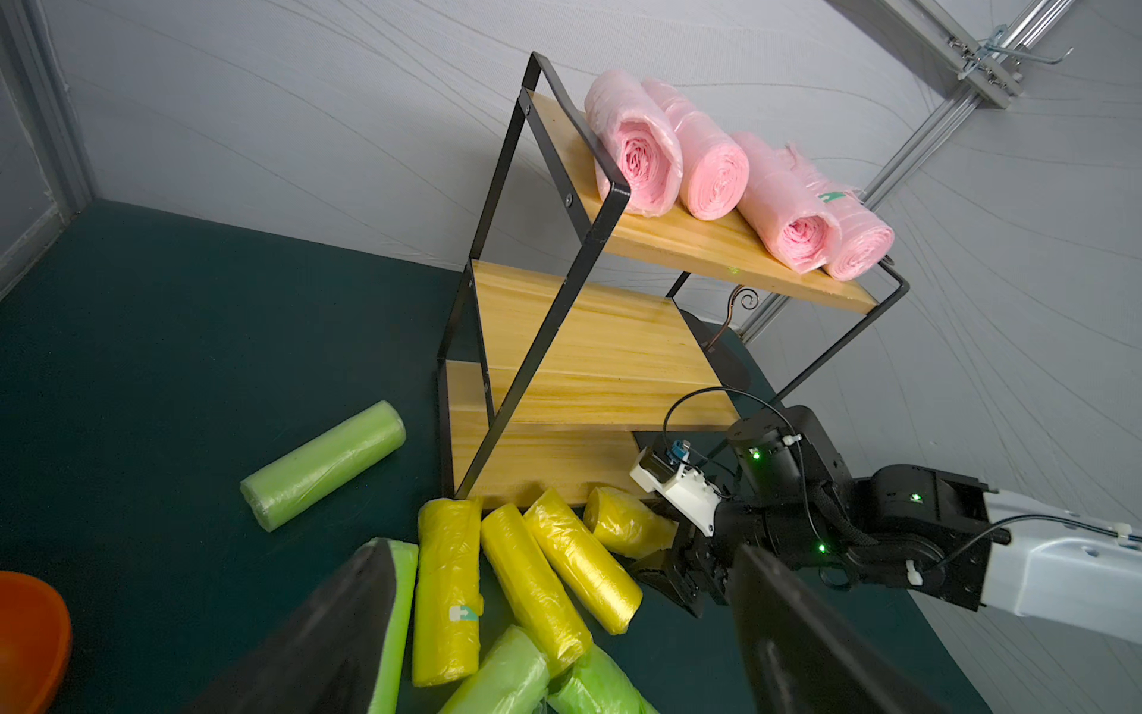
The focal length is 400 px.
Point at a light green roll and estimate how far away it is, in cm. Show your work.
Location: (303, 477)
Edges: (311, 440), (339, 486)
Size in the image = √((339 - 311)² + (486 - 440)²) = 54 px
Physical size ≈ 4.8 cm
Distance = focal length × physical size / size in the image = 400 × 4.8 / 54 = 35.6 cm
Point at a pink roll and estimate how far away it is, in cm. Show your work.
Location: (628, 122)
Edges: (609, 153), (671, 128)
Size in the image = √((671 - 609)² + (153 - 128)²) = 67 px
Physical size ≈ 3.6 cm
Distance = focal length × physical size / size in the image = 400 × 3.6 / 67 = 21.5 cm
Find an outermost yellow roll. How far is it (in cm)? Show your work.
Location: (545, 611)
Edges: (509, 602), (555, 575)
Size in the image = √((555 - 509)² + (602 - 575)²) = 53 px
Physical size ≈ 4.7 cm
Distance = focal length × physical size / size in the image = 400 × 4.7 / 53 = 35.5 cm
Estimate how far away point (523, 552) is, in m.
0.382
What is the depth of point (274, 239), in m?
0.574
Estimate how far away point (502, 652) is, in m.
0.328
